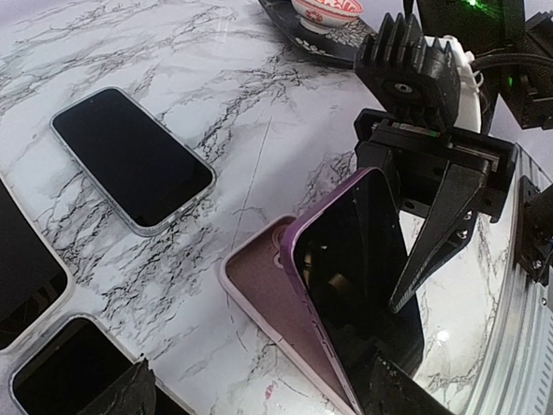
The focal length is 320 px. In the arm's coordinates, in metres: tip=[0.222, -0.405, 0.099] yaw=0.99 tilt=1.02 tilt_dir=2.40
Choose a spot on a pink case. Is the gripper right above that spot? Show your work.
Pink case: at (268, 285)
Going straight down, the gripper lands at: (225, 387)
Offset right in the image: about 0.026 m
Offset up in the image: about 0.067 m
Image right, in the arm's axes = (cos(yaw), sin(yaw)) = (cos(0.99), sin(0.99)) = (0.549, 0.836)
Image up, in the arm's axes = (-sin(yaw), cos(yaw)) = (-0.836, 0.549)
Move = offset right * image right + offset up * image up = 0.026 * (0.549, 0.836) + 0.067 * (-0.836, 0.549) = (-0.042, 0.059) m
Target = tip + move = (0.222, -0.405) + (-0.042, 0.059) = (0.180, -0.346) m
Length of the move = sqrt((-0.042)^2 + 0.059^2) = 0.072 m
Lined up (within 0.02 m)? 0.072 >= 0.02, so no
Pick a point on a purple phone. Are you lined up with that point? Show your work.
Purple phone: at (356, 276)
Going straight down, the gripper lands at: (225, 387)
Offset right in the image: about 0.048 m
Offset up in the image: about 0.045 m
Image right, in the arm's axes = (cos(yaw), sin(yaw)) = (cos(0.99), sin(0.99)) = (0.549, 0.836)
Image up, in the arm's axes = (-sin(yaw), cos(yaw)) = (-0.836, 0.549)
Move = offset right * image right + offset up * image up = 0.048 * (0.549, 0.836) + 0.045 * (-0.836, 0.549) = (-0.011, 0.065) m
Target = tip + move = (0.222, -0.405) + (-0.011, 0.065) = (0.211, -0.340) m
Length of the move = sqrt((-0.011)^2 + 0.065^2) = 0.066 m
Lined up (within 0.02 m)? 0.066 >= 0.02, so no
